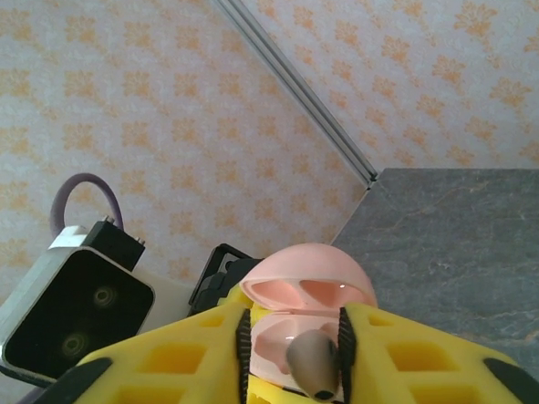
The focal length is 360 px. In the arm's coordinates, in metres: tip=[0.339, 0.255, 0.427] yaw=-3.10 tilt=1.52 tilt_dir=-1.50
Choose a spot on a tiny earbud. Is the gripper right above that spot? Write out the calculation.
Tiny earbud: pixel (311, 353)
Spot straight below the gripper: (306, 328)
Error right in the picture ≈ 0.000 m
Error up in the picture ≈ -0.007 m
Picture right, in the arm's axes = (cos(yaw), sin(yaw)) = (cos(-3.10), sin(-3.10)) = (-0.999, -0.042)
Picture up, in the arm's axes = (-sin(yaw), cos(yaw)) = (0.042, -0.999)
Move = error right · picture right + error up · picture up = 0.000 · (-0.999, -0.042) + (-0.007) · (0.042, -0.999) = (0.000, 0.007) m
Target = tip + move = (0.339, 0.255) + (0.000, 0.007) = (0.339, 0.262) m
Length of the move = √(0.000² + 0.007²) = 0.007 m
Lined up (within 0.02 m)? 0.007 < 0.02, so yes
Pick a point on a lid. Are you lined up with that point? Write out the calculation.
Lid: pixel (313, 277)
Spot straight below the gripper: (306, 328)
Error right in the picture ≈ 0.007 m
Error up in the picture ≈ 0.009 m
Picture right, in the arm's axes = (cos(yaw), sin(yaw)) = (cos(-3.10), sin(-3.10)) = (-0.999, -0.042)
Picture up, in the arm's axes = (-sin(yaw), cos(yaw)) = (0.042, -0.999)
Move = error right · picture right + error up · picture up = 0.007 · (-0.999, -0.042) + 0.009 · (0.042, -0.999) = (-0.007, -0.009) m
Target = tip + move = (0.339, 0.255) + (-0.007, -0.009) = (0.332, 0.246) m
Length of the move = √((-0.007)² + (-0.009)²) = 0.011 m
Lined up (within 0.02 m)? 0.011 < 0.02, so yes
